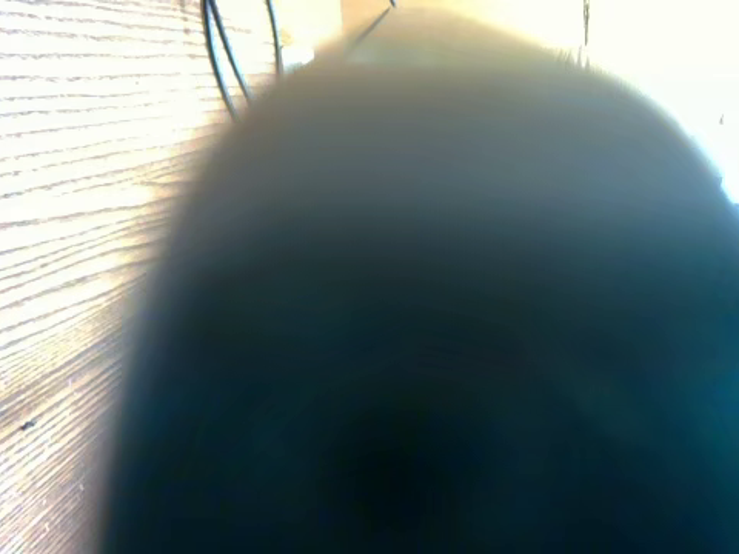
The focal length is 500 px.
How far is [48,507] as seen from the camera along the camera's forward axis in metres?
0.227

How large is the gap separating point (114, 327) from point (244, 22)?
32.0 centimetres

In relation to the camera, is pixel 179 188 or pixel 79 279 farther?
pixel 179 188

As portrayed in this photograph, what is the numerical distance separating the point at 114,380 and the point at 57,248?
0.248ft

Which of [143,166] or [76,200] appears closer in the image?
[76,200]

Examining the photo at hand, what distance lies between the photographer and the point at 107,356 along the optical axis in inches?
10.55

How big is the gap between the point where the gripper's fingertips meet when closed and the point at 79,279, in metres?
0.216

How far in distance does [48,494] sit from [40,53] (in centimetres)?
19.3

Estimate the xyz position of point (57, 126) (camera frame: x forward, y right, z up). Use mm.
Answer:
(241, -141, 68)

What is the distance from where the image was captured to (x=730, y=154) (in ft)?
2.952

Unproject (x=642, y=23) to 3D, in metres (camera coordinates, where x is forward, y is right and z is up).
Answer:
(0.846, 0.489, 0.454)

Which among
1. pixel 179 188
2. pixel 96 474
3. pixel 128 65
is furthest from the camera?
pixel 179 188

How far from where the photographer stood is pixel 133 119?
296mm

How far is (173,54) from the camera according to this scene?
34.2cm

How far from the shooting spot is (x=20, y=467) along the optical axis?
0.214 m

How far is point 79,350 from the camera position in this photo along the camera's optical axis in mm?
249

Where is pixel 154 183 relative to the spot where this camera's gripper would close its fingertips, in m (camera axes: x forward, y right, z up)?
(0.221, -0.137, 0.090)

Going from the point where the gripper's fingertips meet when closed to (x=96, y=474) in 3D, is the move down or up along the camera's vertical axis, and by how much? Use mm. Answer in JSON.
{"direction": "down", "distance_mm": 62}

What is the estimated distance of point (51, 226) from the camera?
236 millimetres

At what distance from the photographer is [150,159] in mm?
311

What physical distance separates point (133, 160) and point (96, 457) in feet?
0.523

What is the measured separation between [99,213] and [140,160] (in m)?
0.051

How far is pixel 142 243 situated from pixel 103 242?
3.2 centimetres

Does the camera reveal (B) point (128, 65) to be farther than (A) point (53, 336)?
Yes

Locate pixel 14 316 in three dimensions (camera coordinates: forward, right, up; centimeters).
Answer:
(21.5, -14.2, -1.6)

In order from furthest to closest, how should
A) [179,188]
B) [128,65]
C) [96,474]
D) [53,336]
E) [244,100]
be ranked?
[244,100]
[179,188]
[128,65]
[96,474]
[53,336]
